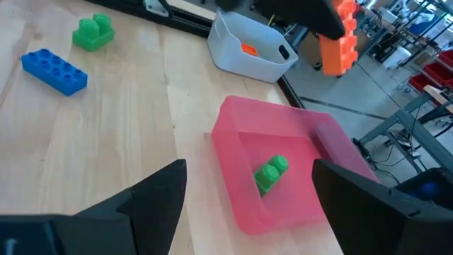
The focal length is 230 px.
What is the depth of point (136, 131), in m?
0.292
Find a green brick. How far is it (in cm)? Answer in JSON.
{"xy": [93, 35], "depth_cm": 33.5}
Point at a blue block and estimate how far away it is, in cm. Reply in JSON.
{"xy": [52, 70], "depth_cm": 26.6}
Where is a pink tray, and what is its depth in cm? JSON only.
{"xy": [262, 130], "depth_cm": 39.9}
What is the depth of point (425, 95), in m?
1.928
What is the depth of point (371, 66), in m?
4.849
